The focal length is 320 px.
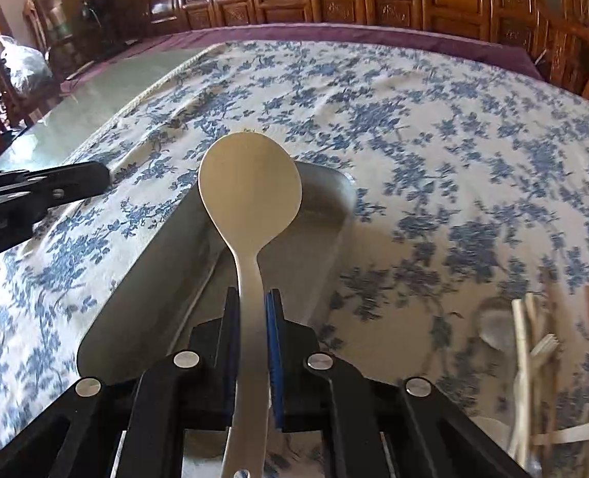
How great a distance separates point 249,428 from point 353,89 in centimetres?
43.0

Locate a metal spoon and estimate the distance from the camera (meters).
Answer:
[495, 326], 0.192 meters

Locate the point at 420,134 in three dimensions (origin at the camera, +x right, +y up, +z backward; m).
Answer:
(0.150, 0.117, -0.334)

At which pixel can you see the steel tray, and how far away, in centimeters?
(131, 317), 19.4 centimeters

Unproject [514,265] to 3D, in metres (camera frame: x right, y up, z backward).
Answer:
(0.185, -0.025, -0.219)

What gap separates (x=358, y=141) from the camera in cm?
33.0

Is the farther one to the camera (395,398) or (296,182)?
(296,182)

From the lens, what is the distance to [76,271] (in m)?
0.261

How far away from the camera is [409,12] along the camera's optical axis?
898mm

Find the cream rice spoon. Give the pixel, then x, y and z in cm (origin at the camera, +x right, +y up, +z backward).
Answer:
(249, 204), at (-2.2, 1.7, -15.1)

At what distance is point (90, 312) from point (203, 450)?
15.6 centimetres

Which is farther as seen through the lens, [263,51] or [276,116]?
[263,51]

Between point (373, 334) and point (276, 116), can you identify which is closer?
point (373, 334)

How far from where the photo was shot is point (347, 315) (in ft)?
0.710

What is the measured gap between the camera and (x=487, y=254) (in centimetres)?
22.9

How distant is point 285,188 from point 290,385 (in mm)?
107

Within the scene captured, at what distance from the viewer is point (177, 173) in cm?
33.6

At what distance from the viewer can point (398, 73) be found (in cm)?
43.7

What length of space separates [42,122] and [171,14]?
1134 millimetres

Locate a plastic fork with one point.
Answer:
[544, 346]

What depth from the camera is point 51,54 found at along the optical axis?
3.529ft
